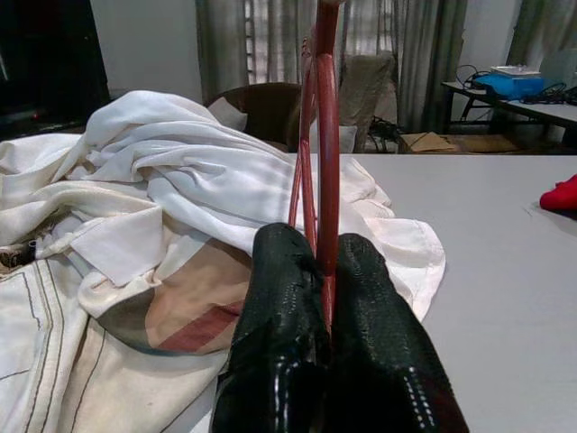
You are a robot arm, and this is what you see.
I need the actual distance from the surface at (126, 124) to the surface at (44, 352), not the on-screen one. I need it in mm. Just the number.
188
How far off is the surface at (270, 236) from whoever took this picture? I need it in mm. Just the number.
84
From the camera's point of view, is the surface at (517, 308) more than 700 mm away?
nope
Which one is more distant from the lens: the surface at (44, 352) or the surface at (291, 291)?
surface at (44, 352)
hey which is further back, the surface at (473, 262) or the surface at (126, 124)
surface at (473, 262)
